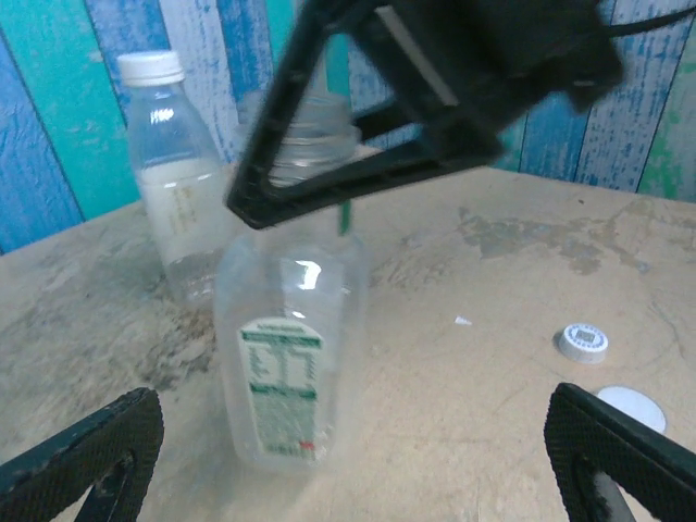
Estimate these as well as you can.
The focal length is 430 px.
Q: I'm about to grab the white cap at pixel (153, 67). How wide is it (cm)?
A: Something like 2.2 cm.
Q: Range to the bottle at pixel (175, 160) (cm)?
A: The bottle at pixel (175, 160) sits about 29.8 cm away.
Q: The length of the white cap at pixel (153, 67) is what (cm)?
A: I'd say 3.7 cm.
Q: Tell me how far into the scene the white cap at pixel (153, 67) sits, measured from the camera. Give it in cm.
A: The white cap at pixel (153, 67) sits about 27.1 cm away.
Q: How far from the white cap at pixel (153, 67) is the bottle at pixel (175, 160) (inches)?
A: 2.4 in
